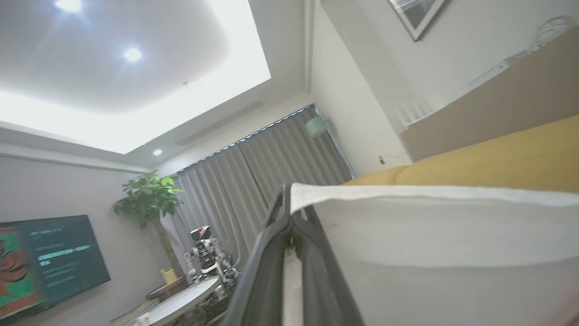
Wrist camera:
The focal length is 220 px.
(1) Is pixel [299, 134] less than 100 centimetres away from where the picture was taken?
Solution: no
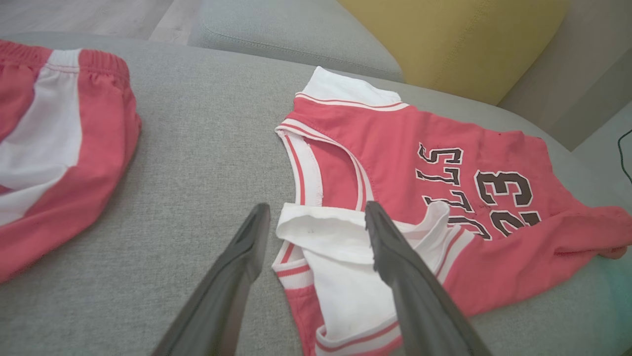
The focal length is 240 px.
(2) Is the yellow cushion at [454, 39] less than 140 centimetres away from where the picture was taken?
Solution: yes
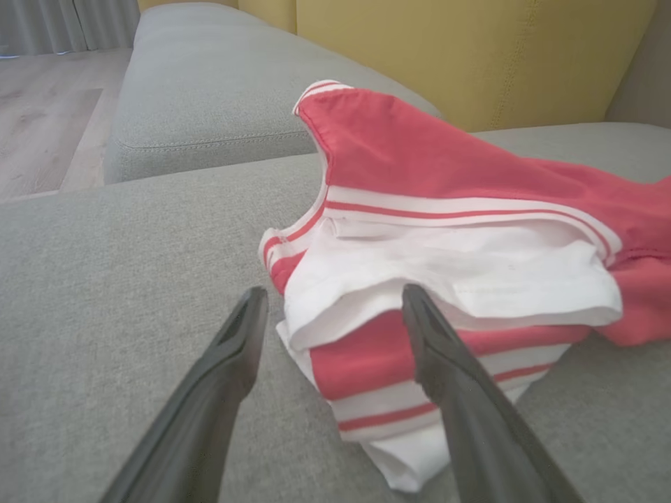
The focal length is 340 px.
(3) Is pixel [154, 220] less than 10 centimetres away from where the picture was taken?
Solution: no
